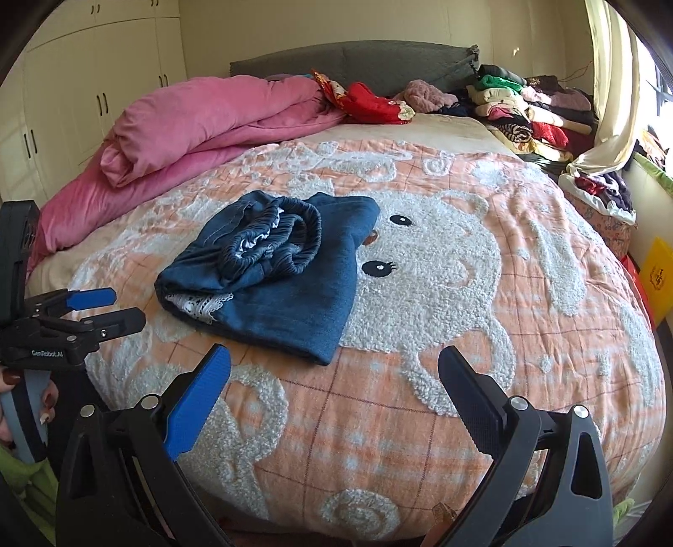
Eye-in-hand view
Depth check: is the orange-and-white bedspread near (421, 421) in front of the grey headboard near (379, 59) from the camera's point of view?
Yes
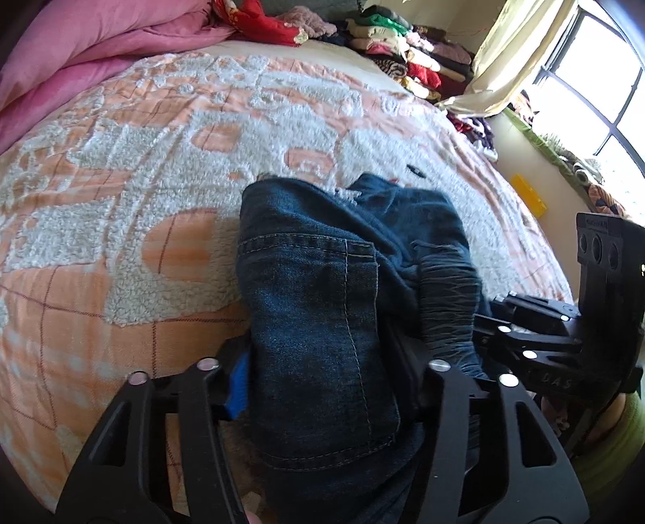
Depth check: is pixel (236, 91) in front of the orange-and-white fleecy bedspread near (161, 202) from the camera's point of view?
No
